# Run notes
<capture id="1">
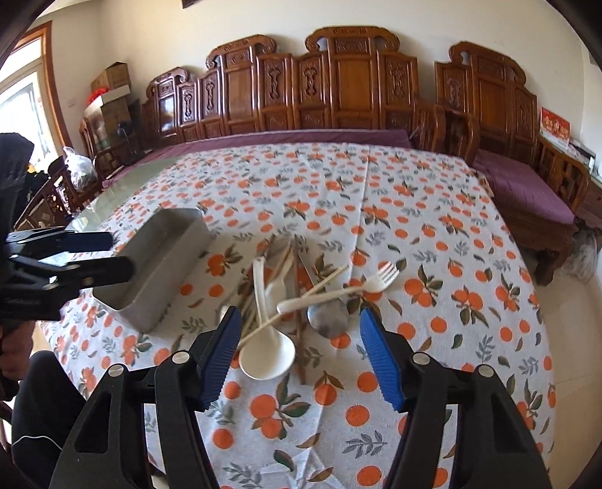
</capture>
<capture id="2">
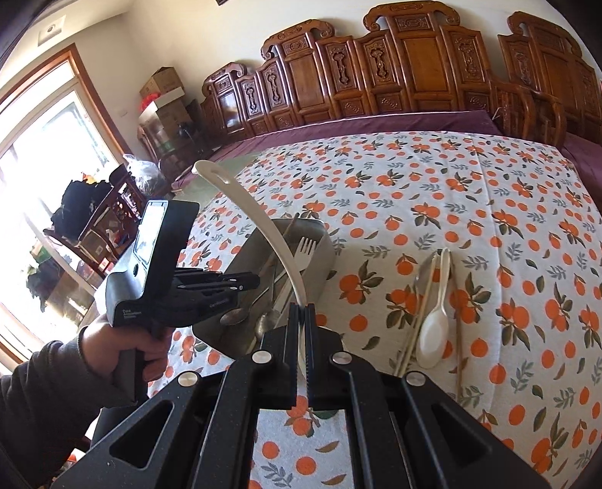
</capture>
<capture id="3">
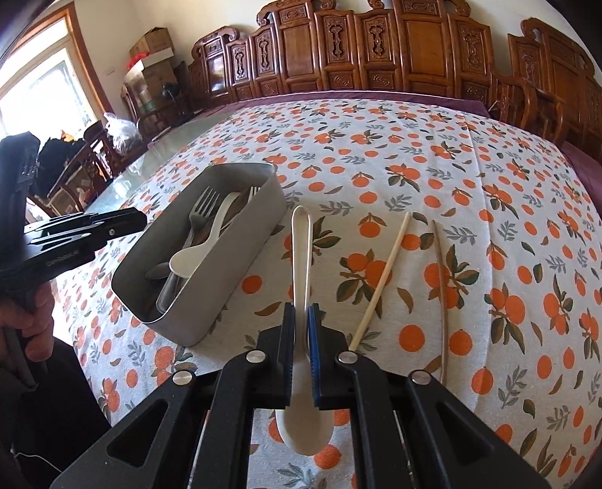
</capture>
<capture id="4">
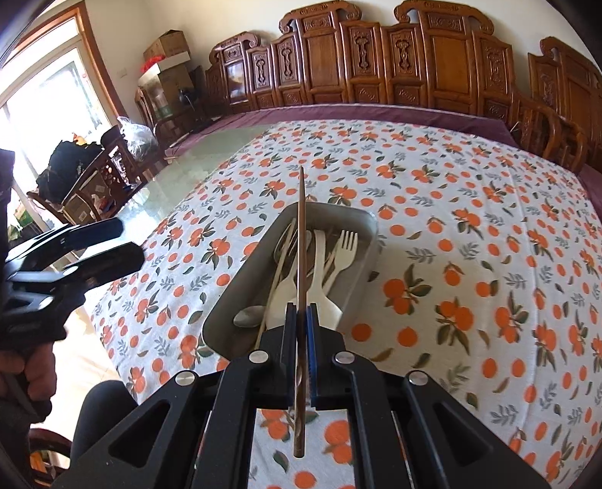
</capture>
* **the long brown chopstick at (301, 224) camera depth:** 0.156 metres.
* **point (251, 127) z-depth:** 0.789 metres.
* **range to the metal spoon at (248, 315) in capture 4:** 0.251 metres.
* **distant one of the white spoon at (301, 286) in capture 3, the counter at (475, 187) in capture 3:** The counter.
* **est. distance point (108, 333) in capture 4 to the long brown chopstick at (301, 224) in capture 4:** 0.411 metres.
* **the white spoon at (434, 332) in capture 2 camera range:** 0.194 metres.
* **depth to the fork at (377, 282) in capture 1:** 0.277 metres.
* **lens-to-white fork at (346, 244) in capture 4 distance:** 0.287 metres.
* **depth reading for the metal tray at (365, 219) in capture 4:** 0.267 metres.
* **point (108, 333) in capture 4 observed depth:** 0.295 metres.
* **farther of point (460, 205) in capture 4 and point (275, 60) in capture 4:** Point (275, 60) in capture 4.
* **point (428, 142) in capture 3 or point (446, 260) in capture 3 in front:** Point (446, 260) in capture 3.
